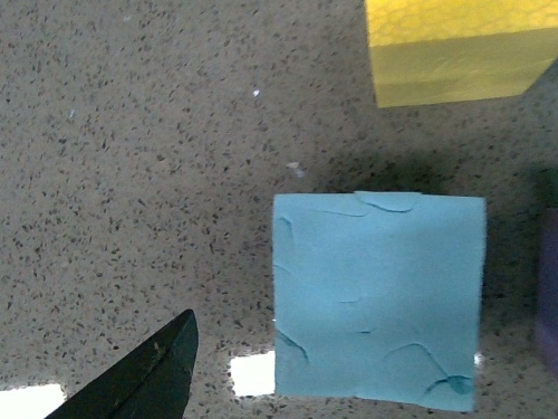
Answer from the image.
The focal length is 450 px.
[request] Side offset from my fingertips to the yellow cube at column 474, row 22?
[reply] right: 28 millimeters
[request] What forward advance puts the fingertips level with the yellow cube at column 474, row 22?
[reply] 51 millimeters
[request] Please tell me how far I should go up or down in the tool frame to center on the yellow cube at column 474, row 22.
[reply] up: 57 millimeters
